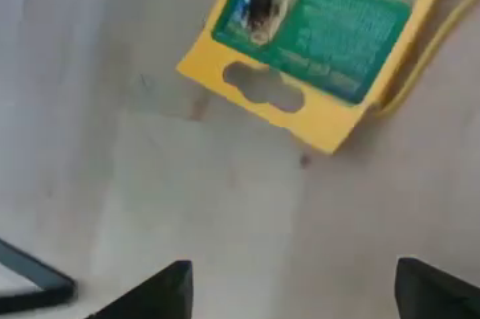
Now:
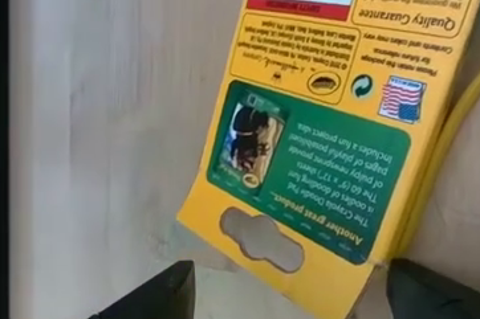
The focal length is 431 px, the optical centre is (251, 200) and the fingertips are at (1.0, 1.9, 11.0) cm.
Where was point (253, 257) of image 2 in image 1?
[256, 101]
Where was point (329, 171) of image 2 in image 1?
[338, 29]
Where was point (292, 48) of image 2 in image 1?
out of view
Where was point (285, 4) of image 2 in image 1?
out of view
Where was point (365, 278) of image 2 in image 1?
[359, 115]
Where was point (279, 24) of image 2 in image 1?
out of view
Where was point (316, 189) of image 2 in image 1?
[324, 44]
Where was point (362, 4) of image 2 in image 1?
out of view
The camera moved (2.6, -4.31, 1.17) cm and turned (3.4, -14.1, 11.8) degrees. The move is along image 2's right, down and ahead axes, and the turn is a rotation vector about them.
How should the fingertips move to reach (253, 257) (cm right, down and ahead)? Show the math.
Same point in image 1: (256, 101)
Lens distortion: small
Corrected for the turn = (256, 101) rotated by (-3.4, 14.1, -11.8) degrees = (345, 115)
Parallax in y = 115 - 257 = -142 px
Pixels from centre = 115 - 200 = -85 px
Depth = (focal length * move down - pixels from centre * move ahead) / parallax = (431 * (-4.31) - (-85) * 1.17) / (-142) = (-1857.61 - (-99.45)) / (-142) = -1758.16 / (-142) = 12.4 cm
Right of the camera = (x - centre x) * depth / focal length = (253 - 251) * 12.4 / 431 = 0.1 cm
Down from the camera = (y - centre y) * depth / focal length = (257 - 200) * 12.4 / 431 = 1.6 cm
From the fingertips = (right, down, depth) - fingertips = (0.1, 1.6, 12.4) - (1.0, 1.9, 11.0) = (-0.9, -0.3, 1.4) cm
Between the fingers? maybe
